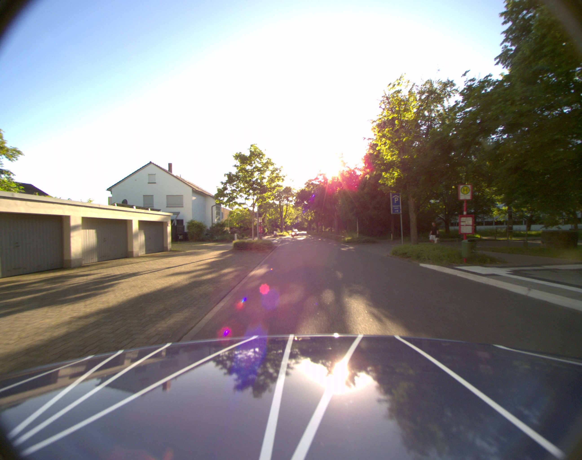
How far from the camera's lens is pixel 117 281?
648 centimetres

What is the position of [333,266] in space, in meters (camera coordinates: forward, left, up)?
(9.09, -1.85, -1.54)

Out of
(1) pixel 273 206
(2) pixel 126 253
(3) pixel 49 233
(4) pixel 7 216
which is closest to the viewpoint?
(4) pixel 7 216

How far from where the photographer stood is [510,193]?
10.0m

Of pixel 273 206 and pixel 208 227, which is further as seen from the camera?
pixel 273 206

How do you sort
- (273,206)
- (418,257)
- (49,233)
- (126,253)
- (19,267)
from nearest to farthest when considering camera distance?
(19,267) < (49,233) < (418,257) < (126,253) < (273,206)

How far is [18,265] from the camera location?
629 cm

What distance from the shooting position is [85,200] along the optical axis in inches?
2763

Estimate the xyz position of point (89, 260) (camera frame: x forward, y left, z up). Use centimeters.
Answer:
(844, 837, -116)

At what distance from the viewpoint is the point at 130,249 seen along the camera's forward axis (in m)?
10.3

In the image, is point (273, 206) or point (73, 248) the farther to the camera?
point (273, 206)

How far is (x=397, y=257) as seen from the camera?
1118 cm

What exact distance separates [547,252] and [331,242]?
18512 mm

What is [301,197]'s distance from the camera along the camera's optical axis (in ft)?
109

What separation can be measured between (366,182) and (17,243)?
26943 millimetres

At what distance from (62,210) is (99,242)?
82.4 inches

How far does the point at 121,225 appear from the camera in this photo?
10007mm

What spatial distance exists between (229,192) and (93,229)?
8.56m

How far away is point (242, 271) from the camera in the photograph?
8.30 meters

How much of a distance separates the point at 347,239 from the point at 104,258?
68.4 feet

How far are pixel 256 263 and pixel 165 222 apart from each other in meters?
6.98

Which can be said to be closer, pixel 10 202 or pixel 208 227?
pixel 10 202

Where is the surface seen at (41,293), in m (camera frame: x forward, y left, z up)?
(5.24, 6.41, -1.58)
